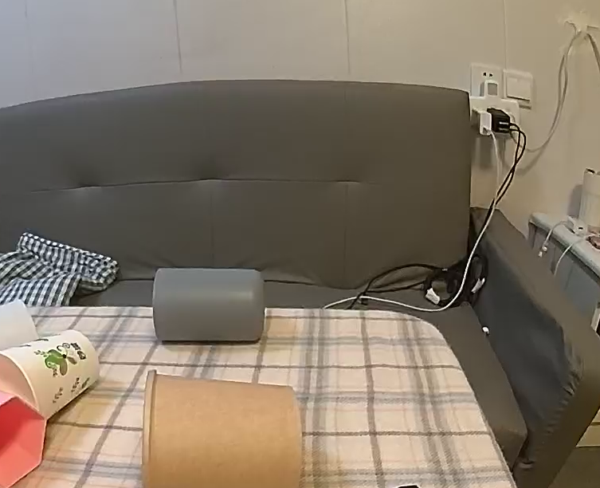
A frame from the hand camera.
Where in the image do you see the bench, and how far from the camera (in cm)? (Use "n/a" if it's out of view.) (231,166), 107cm
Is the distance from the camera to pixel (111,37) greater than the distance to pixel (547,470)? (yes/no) yes
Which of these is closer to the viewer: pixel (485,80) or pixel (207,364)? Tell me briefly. Of pixel (485,80) and pixel (207,364), the lower depth value goes to pixel (207,364).
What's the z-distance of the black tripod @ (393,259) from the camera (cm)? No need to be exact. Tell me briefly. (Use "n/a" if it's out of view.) n/a
